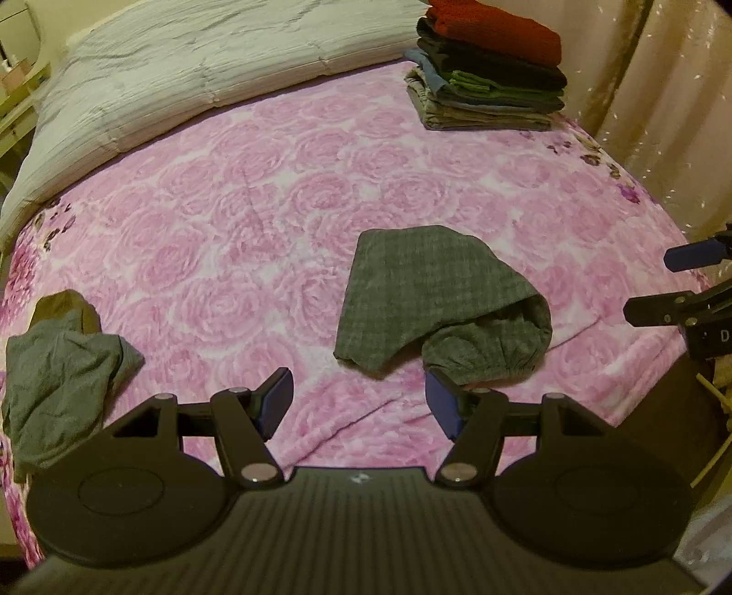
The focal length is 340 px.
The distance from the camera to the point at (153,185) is sixty centimetres.
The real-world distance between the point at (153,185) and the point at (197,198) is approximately fourteen centimetres.
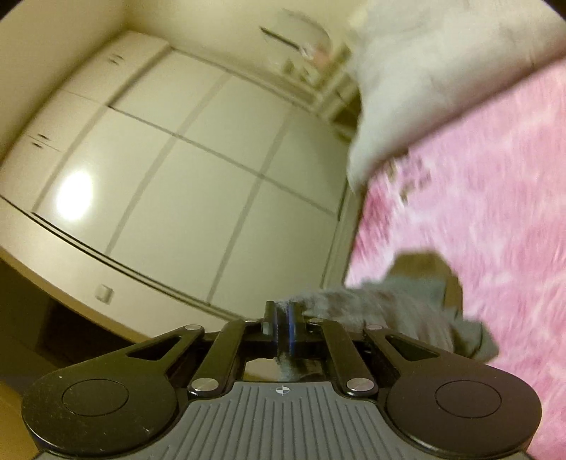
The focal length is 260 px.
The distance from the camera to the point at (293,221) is one hundred sixty-seven centimetres.
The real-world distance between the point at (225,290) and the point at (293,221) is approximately sixty-one centimetres.
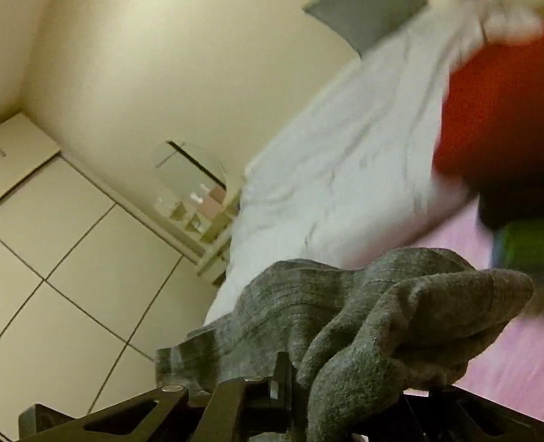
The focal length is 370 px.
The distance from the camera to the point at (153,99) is one hundred ninety-four centimetres.
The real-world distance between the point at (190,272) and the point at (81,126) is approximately one hundred twenty-five centimetres.
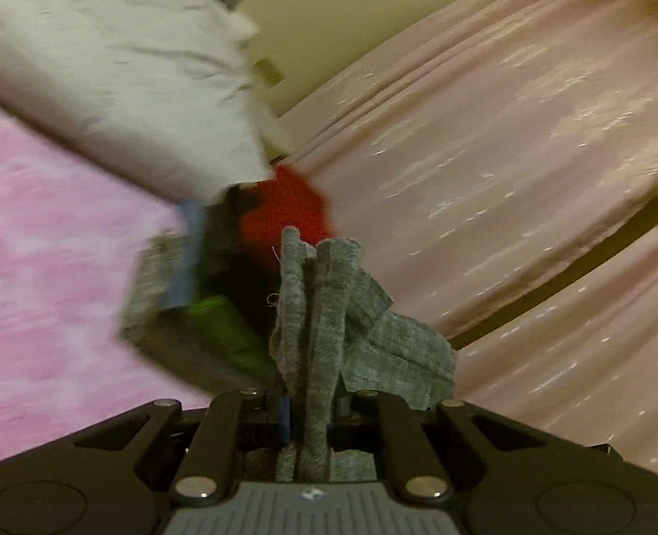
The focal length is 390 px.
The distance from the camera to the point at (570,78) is one hundred sixteen centimetres.
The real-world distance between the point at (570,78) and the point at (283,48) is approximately one hundred eighteen centimetres.
